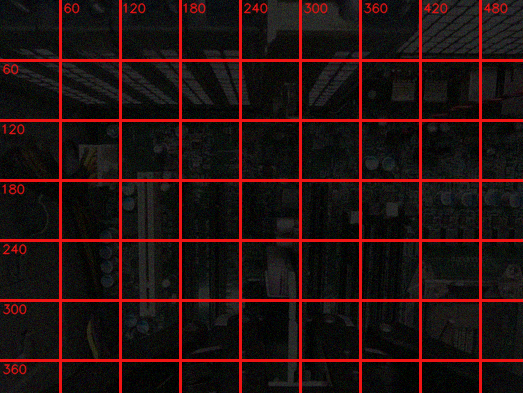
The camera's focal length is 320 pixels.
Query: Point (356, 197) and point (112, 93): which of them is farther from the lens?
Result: Point (356, 197)
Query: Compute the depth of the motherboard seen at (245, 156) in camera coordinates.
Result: 195 mm
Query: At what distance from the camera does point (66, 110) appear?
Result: 173 mm
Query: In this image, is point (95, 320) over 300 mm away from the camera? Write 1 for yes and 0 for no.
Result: 0
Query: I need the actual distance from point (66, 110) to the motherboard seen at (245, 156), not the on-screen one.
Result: 102 mm
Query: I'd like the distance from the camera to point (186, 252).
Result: 198 mm
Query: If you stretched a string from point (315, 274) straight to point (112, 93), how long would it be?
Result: 150 mm
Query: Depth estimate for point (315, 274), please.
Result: 197 mm
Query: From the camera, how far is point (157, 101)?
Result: 175 mm
